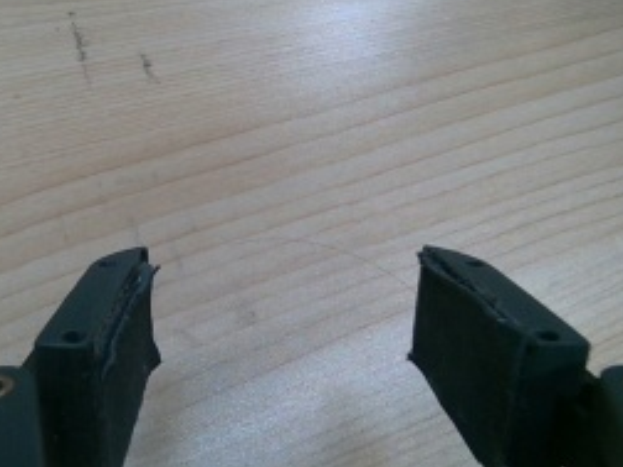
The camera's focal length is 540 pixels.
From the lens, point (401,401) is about 0.132 m away.
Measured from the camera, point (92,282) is 0.082 m away.
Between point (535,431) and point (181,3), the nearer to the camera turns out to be point (535,431).
